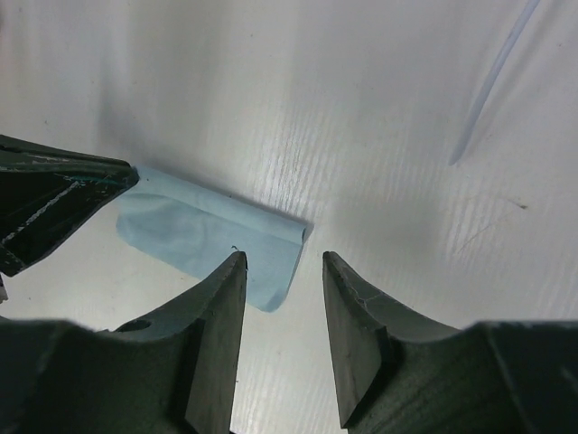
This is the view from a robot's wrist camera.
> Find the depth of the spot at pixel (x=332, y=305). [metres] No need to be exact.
0.11
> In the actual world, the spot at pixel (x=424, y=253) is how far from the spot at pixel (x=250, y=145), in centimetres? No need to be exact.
12
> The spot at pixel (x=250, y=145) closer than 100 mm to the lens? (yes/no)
No
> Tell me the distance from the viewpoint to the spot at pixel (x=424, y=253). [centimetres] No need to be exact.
19
